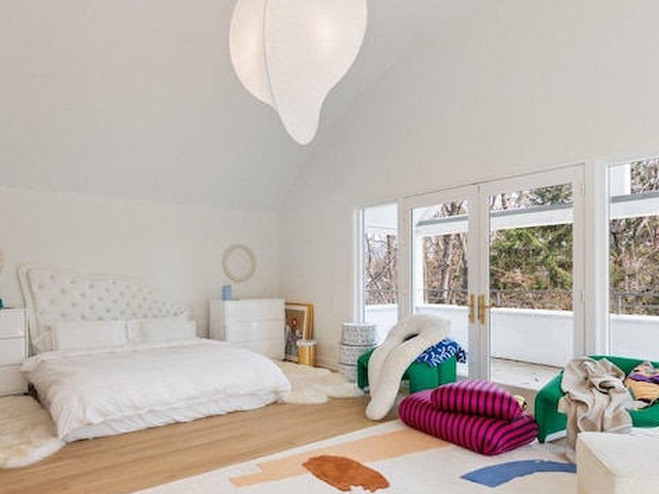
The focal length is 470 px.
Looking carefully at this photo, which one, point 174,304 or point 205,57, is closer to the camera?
point 205,57

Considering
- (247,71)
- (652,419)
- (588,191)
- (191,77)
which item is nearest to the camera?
(247,71)

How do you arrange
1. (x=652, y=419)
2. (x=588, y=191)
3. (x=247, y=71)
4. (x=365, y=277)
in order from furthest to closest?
(x=365, y=277), (x=588, y=191), (x=652, y=419), (x=247, y=71)

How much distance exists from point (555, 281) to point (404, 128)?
2.11 m

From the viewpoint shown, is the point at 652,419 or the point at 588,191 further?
the point at 588,191

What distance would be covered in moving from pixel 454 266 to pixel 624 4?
2.34m

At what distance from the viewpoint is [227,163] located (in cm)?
573

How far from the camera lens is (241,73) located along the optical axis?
2.01 metres

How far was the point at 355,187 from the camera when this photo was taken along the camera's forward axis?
5.51 meters

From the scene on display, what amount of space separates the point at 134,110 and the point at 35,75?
92cm

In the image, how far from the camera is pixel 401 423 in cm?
365

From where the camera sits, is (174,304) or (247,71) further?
(174,304)

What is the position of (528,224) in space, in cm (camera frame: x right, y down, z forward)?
(166, -18, 413)

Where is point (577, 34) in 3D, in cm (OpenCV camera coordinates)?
(185, -161, 379)

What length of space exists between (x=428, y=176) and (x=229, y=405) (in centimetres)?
288

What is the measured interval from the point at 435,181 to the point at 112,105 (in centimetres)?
324

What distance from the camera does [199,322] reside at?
6082 millimetres

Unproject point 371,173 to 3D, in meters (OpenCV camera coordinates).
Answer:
(0.45, -0.82, 5.33)

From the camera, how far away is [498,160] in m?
4.25

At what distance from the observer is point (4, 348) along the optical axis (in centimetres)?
423

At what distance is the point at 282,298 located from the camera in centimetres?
651

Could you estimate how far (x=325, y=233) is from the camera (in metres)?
5.96

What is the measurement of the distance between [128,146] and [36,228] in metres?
1.37
